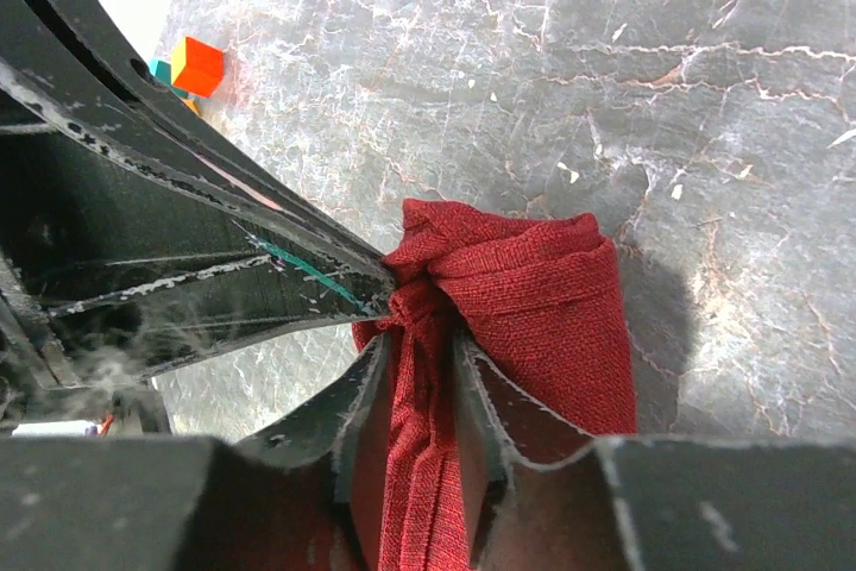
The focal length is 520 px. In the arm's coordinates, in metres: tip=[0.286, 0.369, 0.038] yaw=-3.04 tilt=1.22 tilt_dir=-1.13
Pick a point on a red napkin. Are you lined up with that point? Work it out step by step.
Red napkin: pixel (520, 276)
Spot straight below the gripper: (422, 345)
Gap right in the picture ≈ 0.040 m
Gap up in the picture ≈ 0.012 m
Picture right, in the arm's axes = (cos(yaw), sin(yaw)) = (cos(-3.04), sin(-3.04)) = (-0.995, -0.101)
Picture up, in the arm's axes = (-sin(yaw), cos(yaw)) = (0.101, -0.995)
Move = gap right × picture right + gap up × picture up = 0.040 × (-0.995, -0.101) + 0.012 × (0.101, -0.995) = (-0.039, -0.016) m
Target = tip + move = (0.286, 0.369) + (-0.039, -0.016) = (0.247, 0.353) m
Length of the move = √((-0.039)² + (-0.016)²) = 0.042 m
Lined up (within 0.02 m)? 0.042 ≥ 0.02, so no
